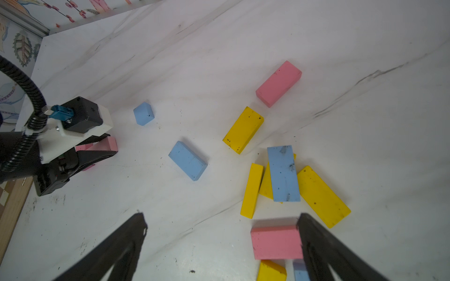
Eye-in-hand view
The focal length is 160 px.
Seen from the camera, the offset of the dusky pink block seen at (274,88) from the blue block seen at (185,158) is 0.133 m to the right, 0.097 m up and 0.020 m back.
Left/right direction to push the dusky pink block seen at (274,88) to the blue square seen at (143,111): left.
The blue square is the target; the vertical direction the blue block seen at (185,158) needs to travel in the image is up.
